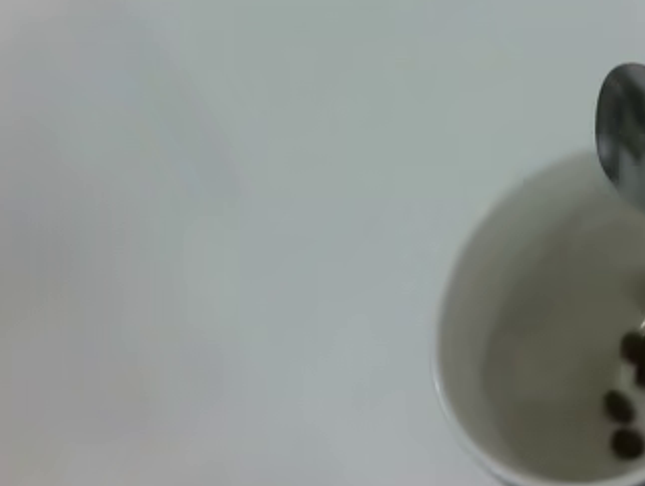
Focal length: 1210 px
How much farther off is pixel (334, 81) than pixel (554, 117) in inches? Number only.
3.0
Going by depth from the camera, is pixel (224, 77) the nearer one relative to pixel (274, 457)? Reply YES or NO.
NO
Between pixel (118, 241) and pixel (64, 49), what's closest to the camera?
pixel (118, 241)
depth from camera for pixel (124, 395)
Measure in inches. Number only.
18.8
